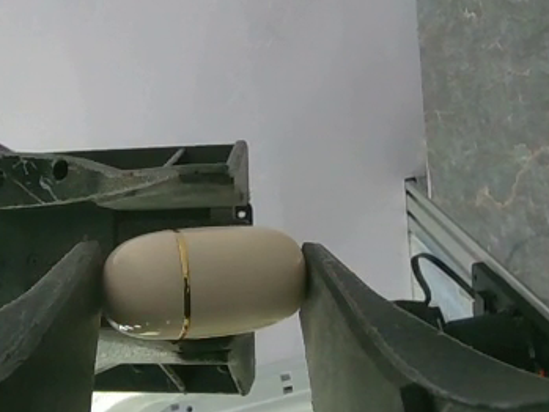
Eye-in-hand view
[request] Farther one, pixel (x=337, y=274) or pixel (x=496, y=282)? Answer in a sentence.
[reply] Of pixel (x=337, y=274) and pixel (x=496, y=282), the more remote from the camera is pixel (x=496, y=282).
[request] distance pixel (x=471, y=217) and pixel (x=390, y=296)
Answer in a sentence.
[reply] The distance separating pixel (x=471, y=217) and pixel (x=390, y=296) is roughly 27.6 centimeters.
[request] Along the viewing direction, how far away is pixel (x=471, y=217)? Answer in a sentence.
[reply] The camera sees pixel (x=471, y=217) at a depth of 64.4 centimeters.
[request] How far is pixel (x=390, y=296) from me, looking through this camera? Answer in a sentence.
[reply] Relative to the camera, pixel (x=390, y=296) sits at a depth of 89.2 centimeters.
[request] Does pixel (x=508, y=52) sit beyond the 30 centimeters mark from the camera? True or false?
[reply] True.
